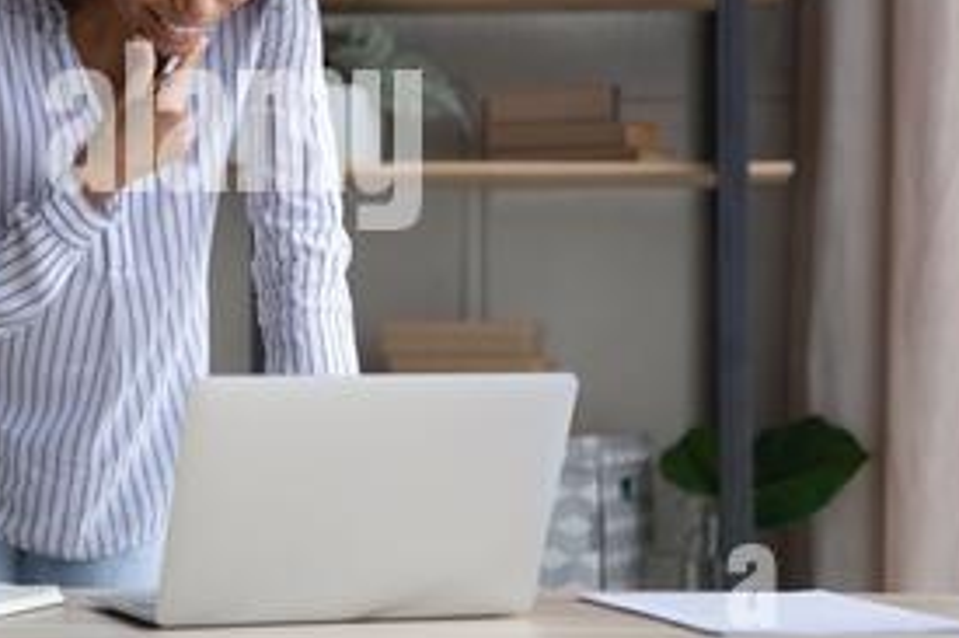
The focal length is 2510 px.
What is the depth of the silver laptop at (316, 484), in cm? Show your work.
Edge pixels: (109, 597), (539, 594)
Physical size ~ 30.5 cm
Apparent size = sqrt((539 - 109)**2 + (597 - 594)**2) = 430 px
Distance = focal length * physical size / apparent size = 2510 * 30.5 / 430 = 178.0 cm
